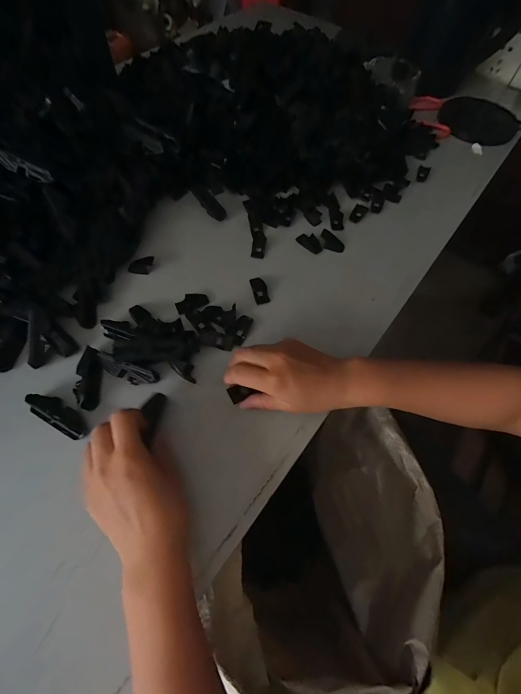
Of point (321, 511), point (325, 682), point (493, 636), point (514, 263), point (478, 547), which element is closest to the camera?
point (325, 682)

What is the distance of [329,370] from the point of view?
12.73 inches

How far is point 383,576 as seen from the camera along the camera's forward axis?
1.253 feet

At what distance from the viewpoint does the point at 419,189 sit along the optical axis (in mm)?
548

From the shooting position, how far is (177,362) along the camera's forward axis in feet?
1.16

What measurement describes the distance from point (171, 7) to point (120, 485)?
2438mm

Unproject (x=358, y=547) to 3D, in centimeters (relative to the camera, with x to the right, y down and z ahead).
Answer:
(13.2, 27.1, 43.3)

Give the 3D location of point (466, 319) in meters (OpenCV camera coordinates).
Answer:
(0.808, -0.111, 1.261)

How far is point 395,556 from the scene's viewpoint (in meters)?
0.38

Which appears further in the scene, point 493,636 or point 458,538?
point 458,538

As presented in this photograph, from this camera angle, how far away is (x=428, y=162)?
1.900 feet

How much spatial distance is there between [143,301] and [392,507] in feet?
1.37

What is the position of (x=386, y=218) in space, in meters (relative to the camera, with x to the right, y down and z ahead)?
(0.204, -0.208, 0.517)

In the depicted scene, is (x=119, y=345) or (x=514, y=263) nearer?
(x=119, y=345)

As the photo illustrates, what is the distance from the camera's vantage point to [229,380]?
1.056 feet

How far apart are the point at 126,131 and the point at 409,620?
2.199ft

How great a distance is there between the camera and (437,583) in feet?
1.05

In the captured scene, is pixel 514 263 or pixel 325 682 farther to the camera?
pixel 514 263

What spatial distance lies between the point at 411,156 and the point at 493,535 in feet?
1.99

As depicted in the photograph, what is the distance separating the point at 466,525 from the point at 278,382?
0.34 metres

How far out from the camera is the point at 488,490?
2.061 feet

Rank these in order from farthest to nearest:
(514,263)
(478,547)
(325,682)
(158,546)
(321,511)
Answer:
(514,263) > (321,511) > (478,547) > (325,682) > (158,546)

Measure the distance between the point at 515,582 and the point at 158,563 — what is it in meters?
0.40
